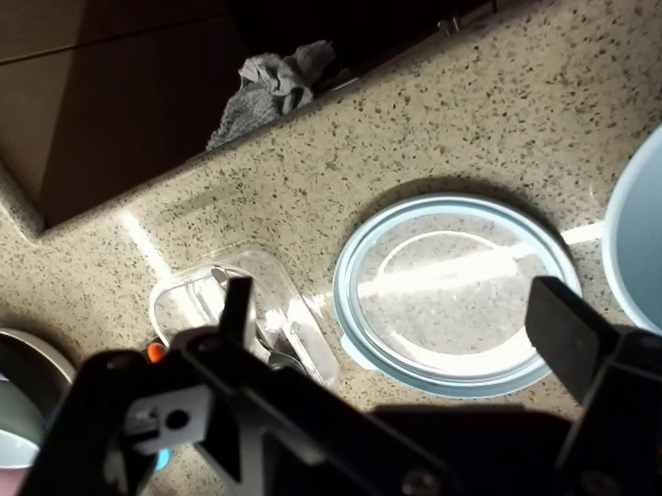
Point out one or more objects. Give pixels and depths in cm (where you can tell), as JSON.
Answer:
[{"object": "clear plastic container", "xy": [307, 324]}, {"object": "lid", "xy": [455, 311], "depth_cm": 42.0}, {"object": "spoon", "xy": [284, 362]}]

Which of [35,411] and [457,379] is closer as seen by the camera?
[457,379]

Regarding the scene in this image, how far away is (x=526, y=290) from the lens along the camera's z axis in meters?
0.393

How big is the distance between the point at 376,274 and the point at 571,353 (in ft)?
0.932

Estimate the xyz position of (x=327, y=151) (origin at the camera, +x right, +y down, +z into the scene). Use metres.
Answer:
(-0.003, -0.073, 0.383)

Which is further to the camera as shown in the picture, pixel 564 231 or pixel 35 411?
pixel 35 411

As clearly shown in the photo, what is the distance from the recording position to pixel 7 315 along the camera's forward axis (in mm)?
590

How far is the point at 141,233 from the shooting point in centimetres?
47.1

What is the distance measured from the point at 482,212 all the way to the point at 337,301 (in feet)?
0.460

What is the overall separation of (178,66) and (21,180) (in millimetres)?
431

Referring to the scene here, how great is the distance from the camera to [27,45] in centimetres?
60.0

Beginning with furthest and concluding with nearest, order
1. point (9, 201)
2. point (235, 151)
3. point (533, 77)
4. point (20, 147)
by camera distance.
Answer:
point (20, 147) → point (9, 201) → point (235, 151) → point (533, 77)

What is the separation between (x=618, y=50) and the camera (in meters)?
0.308

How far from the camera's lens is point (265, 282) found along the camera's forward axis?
460 millimetres

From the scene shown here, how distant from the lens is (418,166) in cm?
37.0

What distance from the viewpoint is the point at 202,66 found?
3.106ft

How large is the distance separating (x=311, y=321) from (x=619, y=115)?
0.285 meters

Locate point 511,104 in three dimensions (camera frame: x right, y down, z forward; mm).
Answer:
(116, -93, 336)
